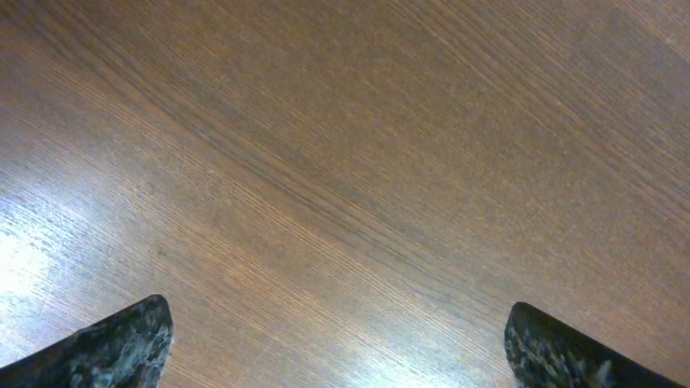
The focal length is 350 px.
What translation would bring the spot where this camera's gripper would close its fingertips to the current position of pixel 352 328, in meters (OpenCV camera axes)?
(0.005, 0.079, 0.202)

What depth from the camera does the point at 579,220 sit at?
0.964 ft

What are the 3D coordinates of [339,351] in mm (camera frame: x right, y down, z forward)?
(-7, 135, 299)

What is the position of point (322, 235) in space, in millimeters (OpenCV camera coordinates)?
(-19, 33, 286)

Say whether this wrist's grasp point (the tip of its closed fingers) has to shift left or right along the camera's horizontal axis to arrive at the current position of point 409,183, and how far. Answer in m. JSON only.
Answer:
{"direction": "right", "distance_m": 0.051}

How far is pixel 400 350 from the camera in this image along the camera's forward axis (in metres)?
0.301

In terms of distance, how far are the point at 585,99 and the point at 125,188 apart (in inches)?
14.80

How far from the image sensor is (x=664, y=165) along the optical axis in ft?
0.955

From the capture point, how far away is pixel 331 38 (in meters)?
0.268

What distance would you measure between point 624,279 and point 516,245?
104 millimetres

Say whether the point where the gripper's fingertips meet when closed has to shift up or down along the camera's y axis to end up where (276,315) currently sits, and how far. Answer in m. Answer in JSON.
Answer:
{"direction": "down", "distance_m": 0.067}

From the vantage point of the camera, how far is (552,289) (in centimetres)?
30.1

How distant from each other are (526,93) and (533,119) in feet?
0.070

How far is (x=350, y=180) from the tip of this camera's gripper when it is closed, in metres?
0.192

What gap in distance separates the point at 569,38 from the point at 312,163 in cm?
22.7

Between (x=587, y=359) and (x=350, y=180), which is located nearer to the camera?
(x=587, y=359)

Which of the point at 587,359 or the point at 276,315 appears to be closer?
the point at 587,359

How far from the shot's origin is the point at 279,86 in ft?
0.887

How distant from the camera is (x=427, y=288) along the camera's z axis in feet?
0.969

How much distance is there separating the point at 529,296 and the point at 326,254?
0.180m

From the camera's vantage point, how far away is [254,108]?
271 millimetres

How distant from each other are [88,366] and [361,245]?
23.3 centimetres

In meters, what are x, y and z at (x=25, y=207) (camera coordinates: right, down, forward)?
(-0.253, 0.010, 0.273)

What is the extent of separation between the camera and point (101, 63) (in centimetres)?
26.3

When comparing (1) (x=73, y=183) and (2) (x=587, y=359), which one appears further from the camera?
(1) (x=73, y=183)
